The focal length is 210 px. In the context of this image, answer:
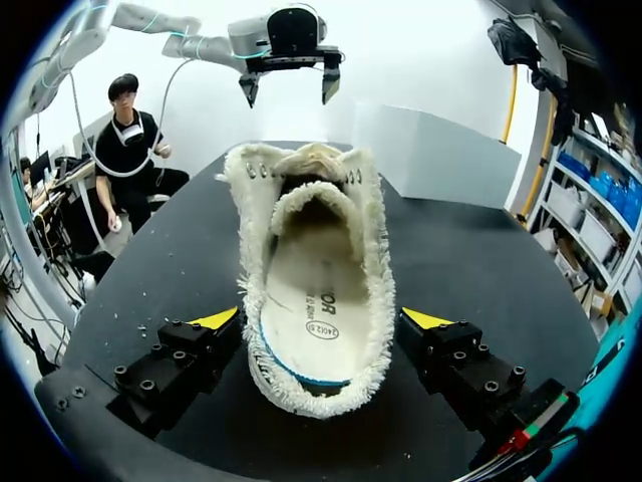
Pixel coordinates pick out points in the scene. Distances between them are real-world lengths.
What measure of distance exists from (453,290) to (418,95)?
1.496 metres

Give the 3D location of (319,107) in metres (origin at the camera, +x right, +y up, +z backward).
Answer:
(-0.008, 0.888, -1.258)

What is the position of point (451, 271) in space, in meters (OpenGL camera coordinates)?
(0.135, -0.035, -0.186)

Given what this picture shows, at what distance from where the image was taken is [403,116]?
0.279 m

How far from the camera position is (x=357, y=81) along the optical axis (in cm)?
109.9

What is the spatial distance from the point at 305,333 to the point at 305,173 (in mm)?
135

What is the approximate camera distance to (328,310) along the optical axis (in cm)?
11.2

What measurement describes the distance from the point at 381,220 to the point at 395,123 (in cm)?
29.7

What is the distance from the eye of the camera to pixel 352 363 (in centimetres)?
7.9

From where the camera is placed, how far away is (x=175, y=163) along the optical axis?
141.1cm

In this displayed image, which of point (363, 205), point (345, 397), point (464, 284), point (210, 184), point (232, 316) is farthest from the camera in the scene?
point (210, 184)

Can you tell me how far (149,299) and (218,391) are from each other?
0.100 metres

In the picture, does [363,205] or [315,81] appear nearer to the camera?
[363,205]

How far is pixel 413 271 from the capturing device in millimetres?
184

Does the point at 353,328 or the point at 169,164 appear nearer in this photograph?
the point at 353,328

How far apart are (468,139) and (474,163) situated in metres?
0.049

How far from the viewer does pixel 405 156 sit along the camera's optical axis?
29.1cm

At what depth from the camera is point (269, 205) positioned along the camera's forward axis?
0.141 m

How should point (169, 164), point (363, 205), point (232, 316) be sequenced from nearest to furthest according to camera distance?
point (232, 316) → point (363, 205) → point (169, 164)

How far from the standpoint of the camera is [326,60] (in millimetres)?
211

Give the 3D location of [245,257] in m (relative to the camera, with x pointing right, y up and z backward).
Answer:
(-0.037, -0.010, -0.098)

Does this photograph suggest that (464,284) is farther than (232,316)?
Yes

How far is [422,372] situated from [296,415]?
71mm
